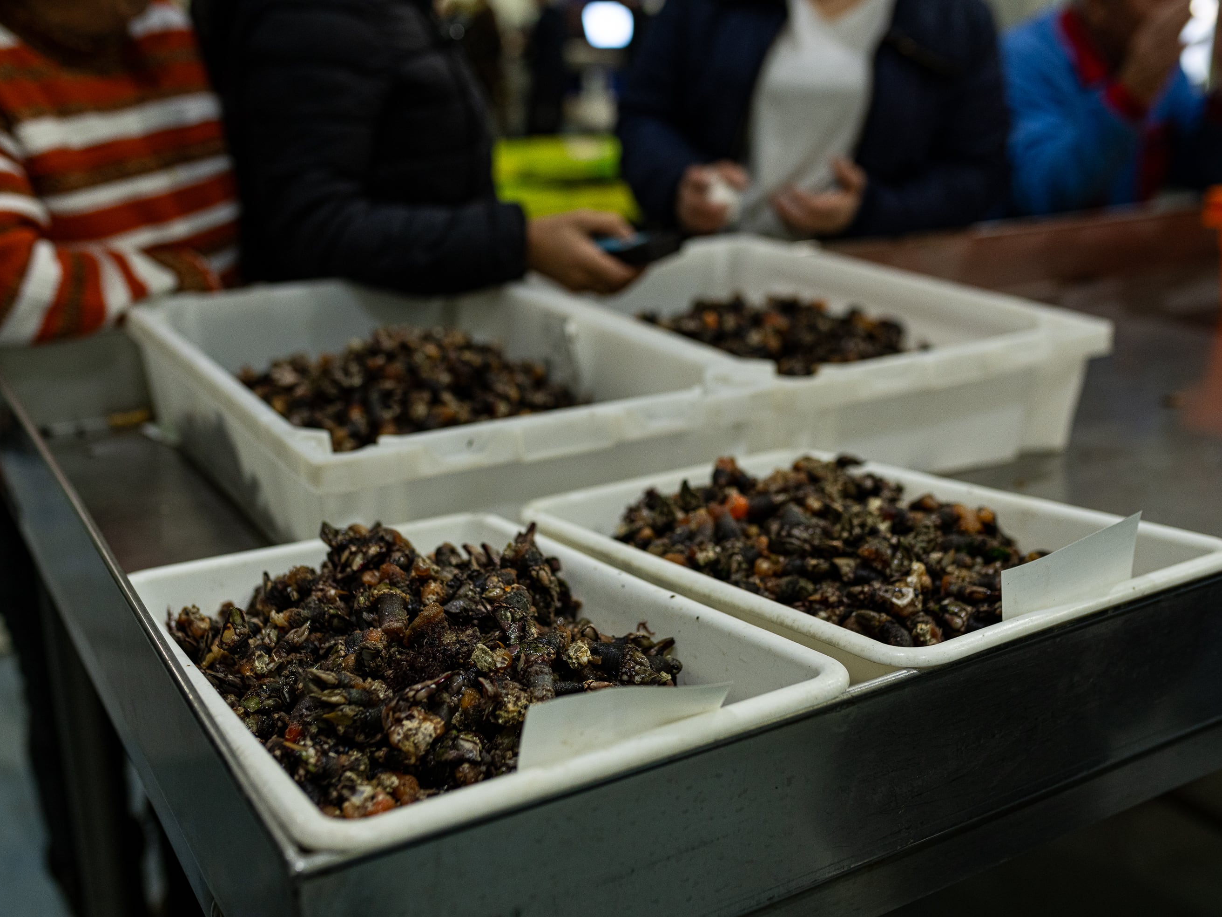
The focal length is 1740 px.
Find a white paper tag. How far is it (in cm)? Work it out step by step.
Pixel: (609, 719)
Opposite edges: (522, 742), (729, 686)
Size in pixels = √((729 - 522)² + (742 - 686)²) = 214 px
True size ≈ 13.5 cm
Distance from the camera = focal length × true size / size in pixels = 1740 × 13.5 / 214 = 109.8 cm
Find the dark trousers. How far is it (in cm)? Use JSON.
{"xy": [29, 648], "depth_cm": 183.9}
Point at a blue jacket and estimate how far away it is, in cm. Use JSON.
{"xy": [1103, 127], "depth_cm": 247.9}
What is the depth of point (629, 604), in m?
1.28
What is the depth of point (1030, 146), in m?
2.55
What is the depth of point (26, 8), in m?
1.65
